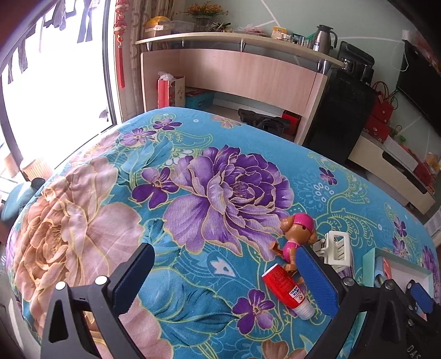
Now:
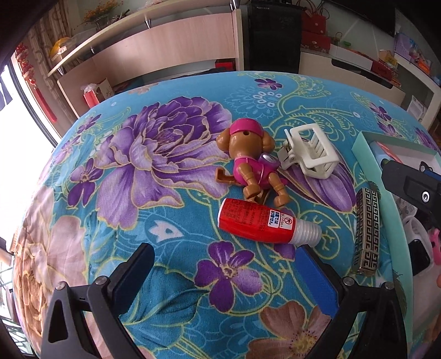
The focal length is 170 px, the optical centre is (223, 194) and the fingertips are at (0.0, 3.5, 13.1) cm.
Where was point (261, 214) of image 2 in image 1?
[289, 285]
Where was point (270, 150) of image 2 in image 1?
[312, 243]
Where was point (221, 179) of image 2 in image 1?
[274, 249]
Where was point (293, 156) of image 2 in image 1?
[323, 252]
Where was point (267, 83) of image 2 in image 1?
[327, 175]
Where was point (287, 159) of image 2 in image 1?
[318, 251]
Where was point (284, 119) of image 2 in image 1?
[327, 216]
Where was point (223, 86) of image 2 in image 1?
[294, 162]
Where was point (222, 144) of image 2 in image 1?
[284, 227]
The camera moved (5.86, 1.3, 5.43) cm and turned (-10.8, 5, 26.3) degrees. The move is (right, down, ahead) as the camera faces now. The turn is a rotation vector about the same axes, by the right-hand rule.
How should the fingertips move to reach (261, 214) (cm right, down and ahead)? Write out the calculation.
In image 1: (289, 285)
Lens distortion: too large to triangulate
Depth by eye ≈ 10.9 cm
Right of the camera = (x − centre x) × depth / focal length = (261 − 223) × 10.9 / 170 = 2.4 cm
Down from the camera = (y − centre y) × depth / focal length = (214 − 194) × 10.9 / 170 = 1.3 cm
From the fingertips = (right, down, depth) − fingertips = (2.4, 1.3, 10.9) − (0.0, 3.5, 13.1) = (2.4, -2.2, -2.2) cm
Between the fingers? no
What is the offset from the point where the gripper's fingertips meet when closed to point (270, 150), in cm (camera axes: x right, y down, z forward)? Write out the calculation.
In image 1: (312, 243)
Lens distortion: too large to triangulate
Depth by eye ≈ 13.6 cm
Right of the camera ≈ 4.0 cm
Down from the camera ≈ -3.7 cm
From the fingertips = (right, down, depth) − fingertips = (4.0, -3.7, 13.6) − (0.0, 3.5, 13.1) = (4.0, -7.2, 0.5) cm
Between the fingers? no
